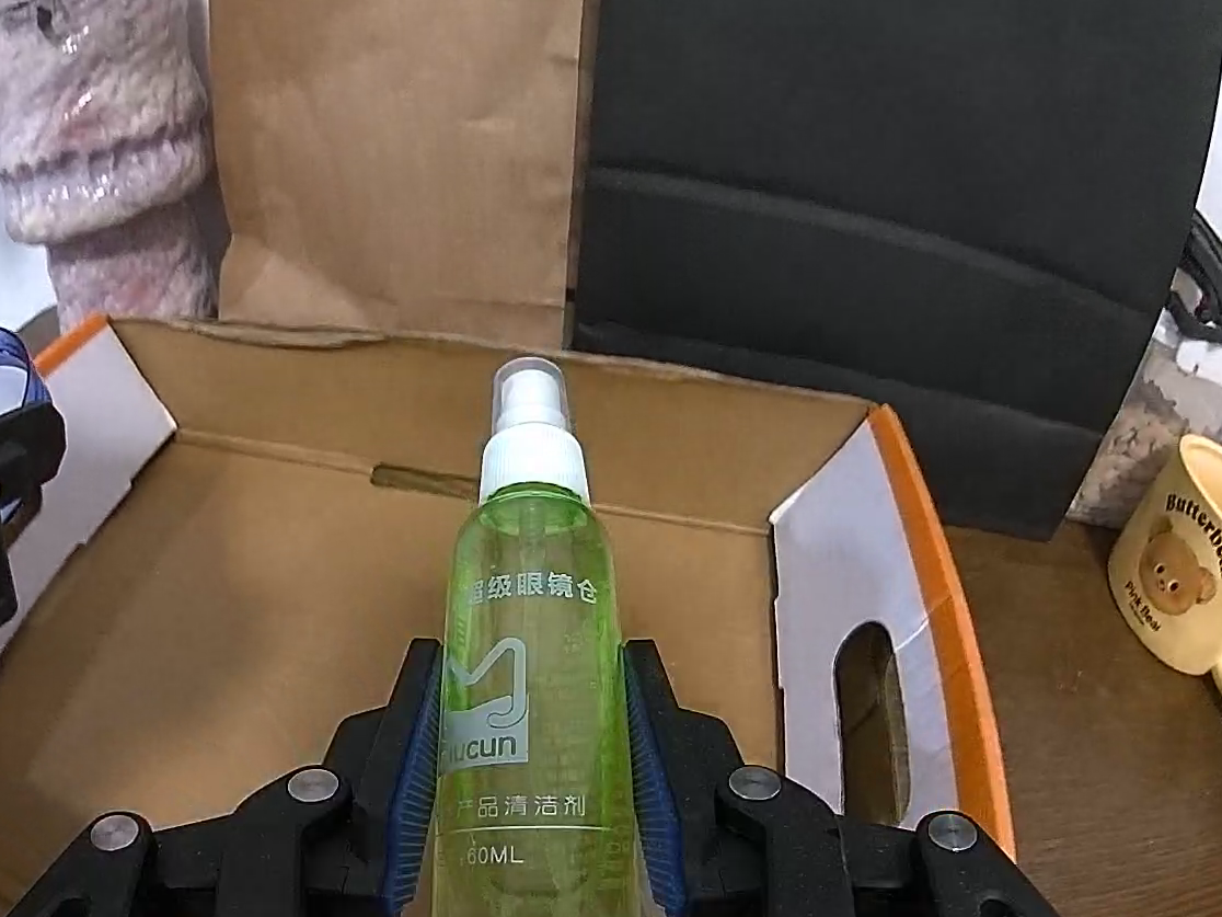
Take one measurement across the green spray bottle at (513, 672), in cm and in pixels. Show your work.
Real size ≈ 2.8 cm
Opposite edges: (442, 672), (623, 672)
Size in the image = 623 − 442 = 181 px
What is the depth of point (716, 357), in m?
0.253
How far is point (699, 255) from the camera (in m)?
0.230
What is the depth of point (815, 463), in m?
0.233
